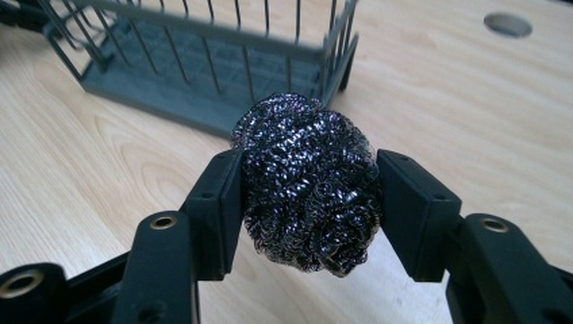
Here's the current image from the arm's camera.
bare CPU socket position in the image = not in frame
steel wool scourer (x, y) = (307, 182)
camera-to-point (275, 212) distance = 0.090 meters
